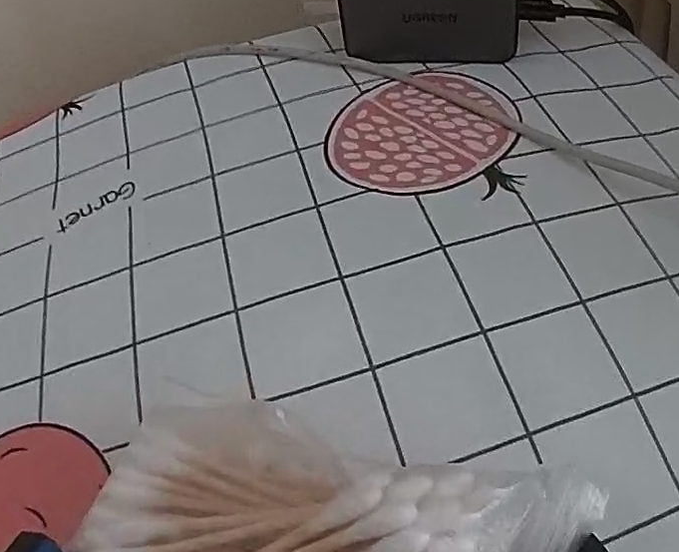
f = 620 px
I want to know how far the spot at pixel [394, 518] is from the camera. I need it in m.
around 0.093 m

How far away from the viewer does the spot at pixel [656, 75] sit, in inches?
around 8.6 in

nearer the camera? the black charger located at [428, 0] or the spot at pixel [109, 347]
the spot at pixel [109, 347]

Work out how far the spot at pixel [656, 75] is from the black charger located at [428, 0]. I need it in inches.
around 3.8 in

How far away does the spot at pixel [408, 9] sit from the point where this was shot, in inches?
around 8.4 in

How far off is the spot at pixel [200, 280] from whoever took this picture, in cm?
around 17.2 cm

